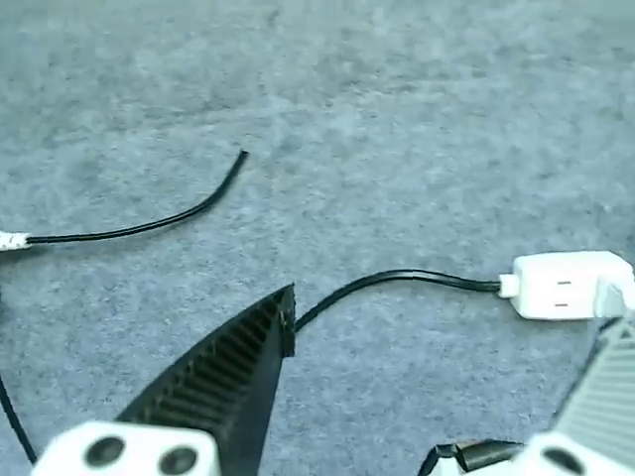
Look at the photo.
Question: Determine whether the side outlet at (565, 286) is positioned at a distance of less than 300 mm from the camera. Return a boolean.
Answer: True

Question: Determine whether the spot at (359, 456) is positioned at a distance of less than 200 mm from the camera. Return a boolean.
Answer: False

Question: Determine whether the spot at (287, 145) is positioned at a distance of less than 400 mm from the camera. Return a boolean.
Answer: True

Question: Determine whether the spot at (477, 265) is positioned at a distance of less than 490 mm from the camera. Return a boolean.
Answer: True

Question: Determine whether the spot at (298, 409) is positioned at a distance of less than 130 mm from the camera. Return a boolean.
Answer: False

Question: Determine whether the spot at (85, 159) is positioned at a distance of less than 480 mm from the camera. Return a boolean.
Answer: True

